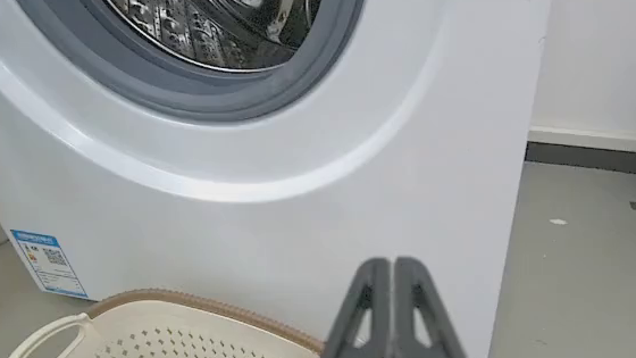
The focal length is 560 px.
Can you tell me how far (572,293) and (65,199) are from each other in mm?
649

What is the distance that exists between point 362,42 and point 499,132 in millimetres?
128

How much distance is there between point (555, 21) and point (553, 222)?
30.9cm

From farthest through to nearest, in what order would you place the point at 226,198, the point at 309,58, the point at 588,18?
the point at 588,18 > the point at 226,198 > the point at 309,58

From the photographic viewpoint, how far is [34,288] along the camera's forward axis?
843 mm

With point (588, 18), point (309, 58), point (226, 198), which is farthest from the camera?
point (588, 18)

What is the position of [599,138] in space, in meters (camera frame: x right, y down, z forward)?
(0.479, -0.072, 0.919)

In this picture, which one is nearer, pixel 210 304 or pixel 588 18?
pixel 210 304

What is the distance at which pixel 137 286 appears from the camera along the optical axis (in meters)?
0.707

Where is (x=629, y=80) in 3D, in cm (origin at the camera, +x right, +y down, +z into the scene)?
(49.1, -15.9, 85.2)

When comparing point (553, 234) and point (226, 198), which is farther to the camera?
point (553, 234)

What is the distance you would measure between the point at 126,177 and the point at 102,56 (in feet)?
0.396

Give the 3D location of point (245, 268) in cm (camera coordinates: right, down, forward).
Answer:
(-8.0, 10.0, 62.4)

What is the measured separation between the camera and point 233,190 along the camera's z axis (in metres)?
0.573

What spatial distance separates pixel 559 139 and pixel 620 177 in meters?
0.135

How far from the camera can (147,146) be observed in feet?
1.931

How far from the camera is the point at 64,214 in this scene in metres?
0.669

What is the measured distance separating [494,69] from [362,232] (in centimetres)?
20.4

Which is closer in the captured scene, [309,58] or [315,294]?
[309,58]

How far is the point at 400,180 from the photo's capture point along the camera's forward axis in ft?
1.606

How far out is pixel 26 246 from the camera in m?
0.732

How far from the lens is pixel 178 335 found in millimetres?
602

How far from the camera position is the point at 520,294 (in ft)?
2.407
